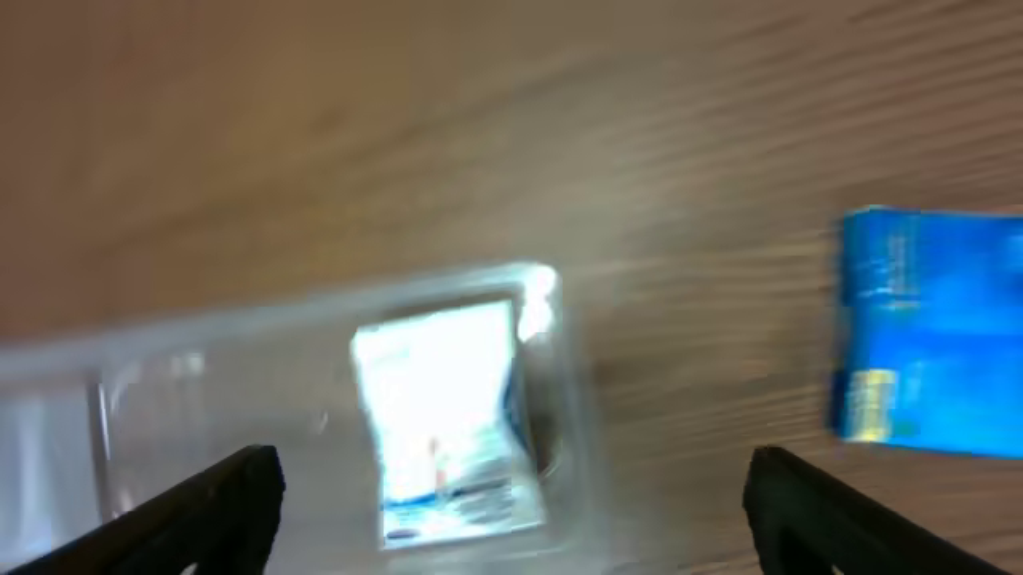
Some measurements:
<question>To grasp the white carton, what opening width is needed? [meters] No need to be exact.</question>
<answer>0.07 meters.</answer>
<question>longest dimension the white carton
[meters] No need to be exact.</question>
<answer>0.11 meters.</answer>
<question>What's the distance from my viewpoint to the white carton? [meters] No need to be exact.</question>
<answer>0.25 meters.</answer>
